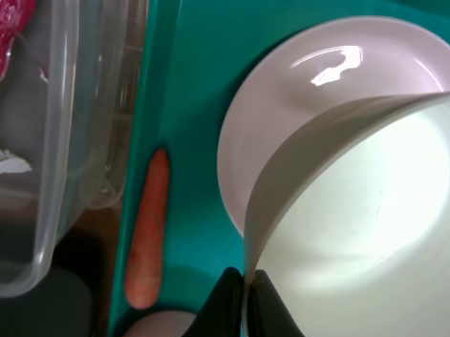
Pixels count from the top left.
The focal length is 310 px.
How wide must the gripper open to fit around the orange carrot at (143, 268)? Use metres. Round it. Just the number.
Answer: 0.02
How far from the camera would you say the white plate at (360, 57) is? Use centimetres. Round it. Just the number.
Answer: 21
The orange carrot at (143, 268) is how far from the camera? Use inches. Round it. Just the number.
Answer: 9
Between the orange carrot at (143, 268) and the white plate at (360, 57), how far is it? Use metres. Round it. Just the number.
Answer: 0.22
